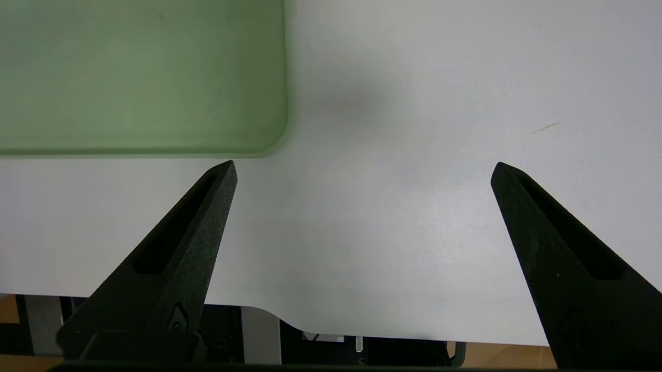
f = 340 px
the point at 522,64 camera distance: 25.0 centimeters.
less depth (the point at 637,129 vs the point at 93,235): The point at 637,129.
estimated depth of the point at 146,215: 30.7 centimeters.
